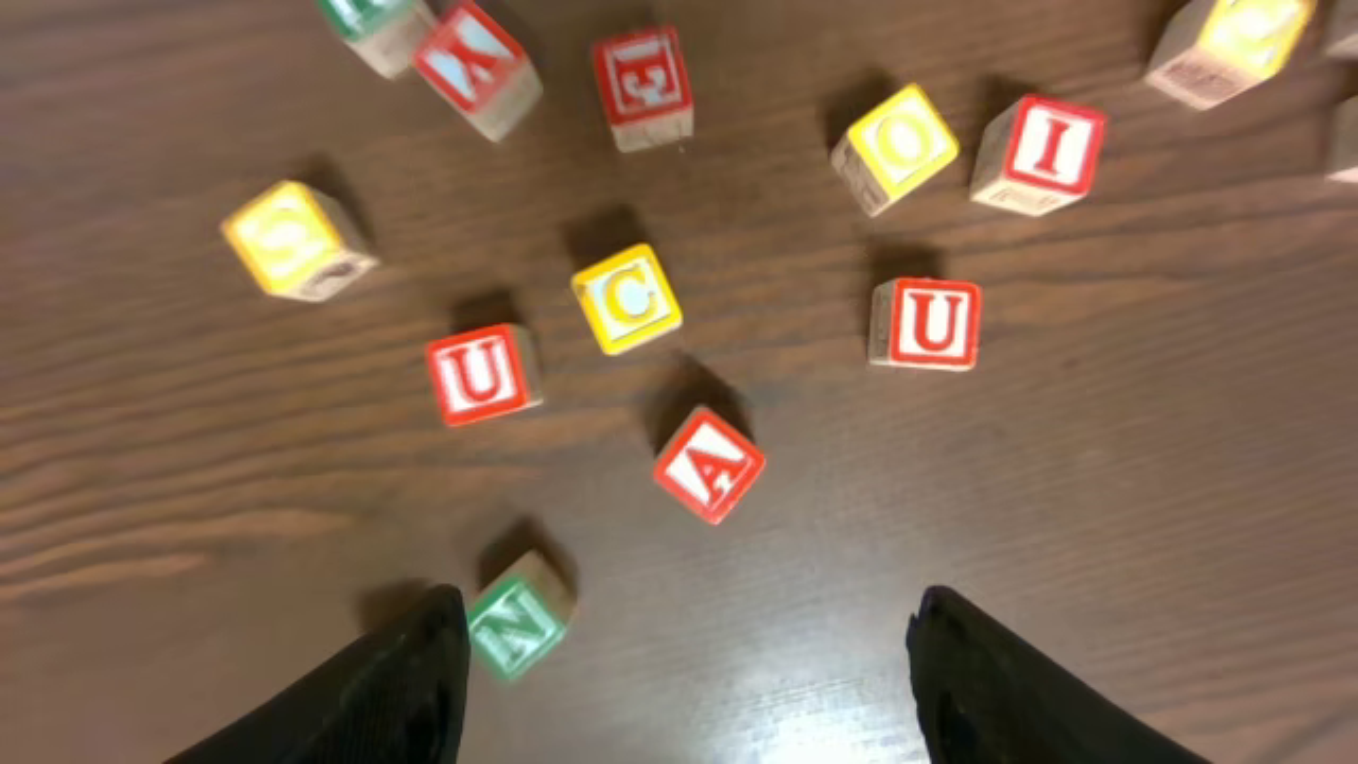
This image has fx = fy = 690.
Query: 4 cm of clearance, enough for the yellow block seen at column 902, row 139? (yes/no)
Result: yes
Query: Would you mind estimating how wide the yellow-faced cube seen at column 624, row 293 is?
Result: 3.0 cm
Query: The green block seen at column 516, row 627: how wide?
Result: 3.1 cm
